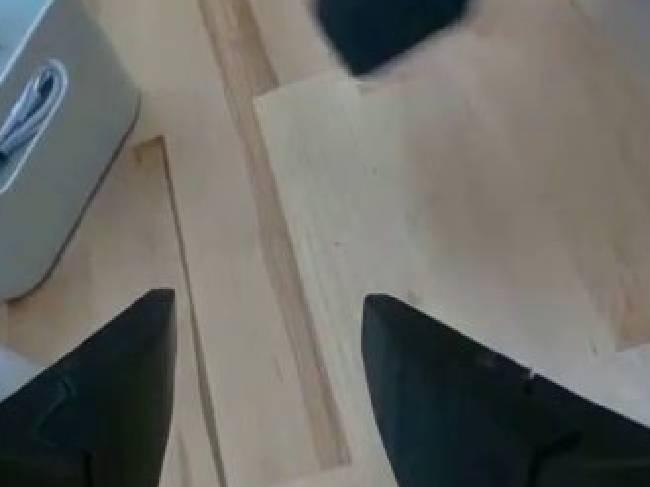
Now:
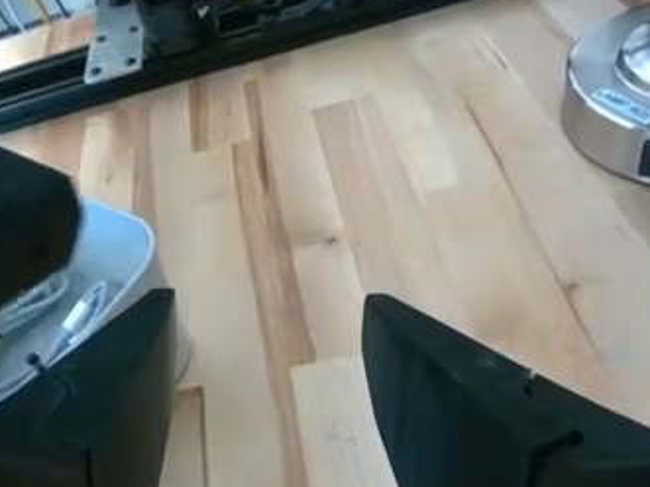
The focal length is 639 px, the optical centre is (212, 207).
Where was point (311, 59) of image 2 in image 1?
out of view
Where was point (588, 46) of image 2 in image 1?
out of view
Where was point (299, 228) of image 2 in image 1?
out of view
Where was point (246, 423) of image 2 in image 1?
[211, 160]
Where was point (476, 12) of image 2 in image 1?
out of view
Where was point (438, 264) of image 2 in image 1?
out of view
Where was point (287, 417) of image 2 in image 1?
[254, 146]
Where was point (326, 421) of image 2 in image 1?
[295, 143]
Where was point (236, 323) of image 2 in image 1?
[191, 64]
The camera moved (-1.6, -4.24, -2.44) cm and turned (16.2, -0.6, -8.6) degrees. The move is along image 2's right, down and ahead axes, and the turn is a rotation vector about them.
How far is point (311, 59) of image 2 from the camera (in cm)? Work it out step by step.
In image 1: out of view, so can't triangulate
Depth by eye ≈ 48.9 cm
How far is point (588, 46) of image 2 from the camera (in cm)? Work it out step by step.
In image 1: out of view, so can't triangulate
Depth by eye ≈ 34.9 cm
